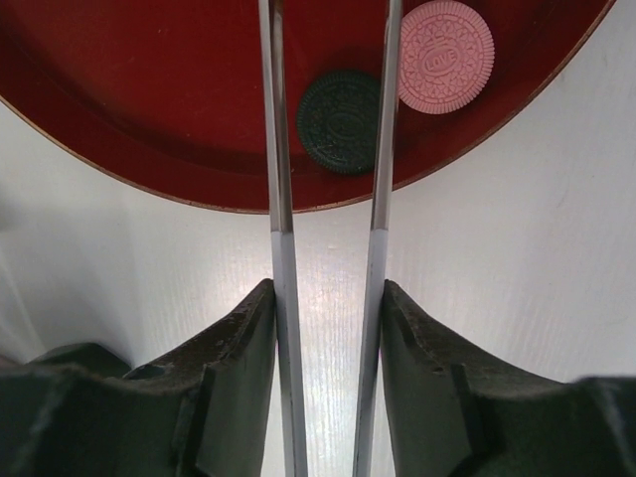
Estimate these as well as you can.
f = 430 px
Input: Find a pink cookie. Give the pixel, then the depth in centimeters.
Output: (447,56), 17.6 cm
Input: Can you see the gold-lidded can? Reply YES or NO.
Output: NO.
